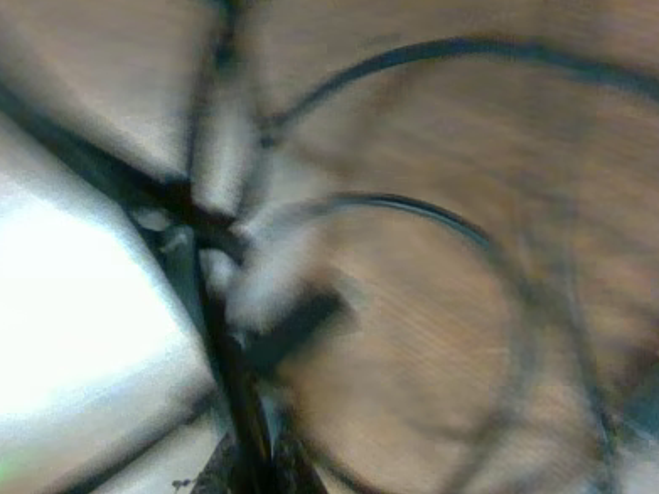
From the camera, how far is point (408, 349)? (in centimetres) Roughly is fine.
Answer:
approximately 17 centimetres
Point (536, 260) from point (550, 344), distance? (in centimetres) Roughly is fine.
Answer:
approximately 2 centimetres
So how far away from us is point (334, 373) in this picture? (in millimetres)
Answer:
approximately 178 millimetres
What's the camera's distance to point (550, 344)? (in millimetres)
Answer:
approximately 150 millimetres
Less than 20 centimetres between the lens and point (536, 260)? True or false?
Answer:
true
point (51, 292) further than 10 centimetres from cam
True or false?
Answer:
true
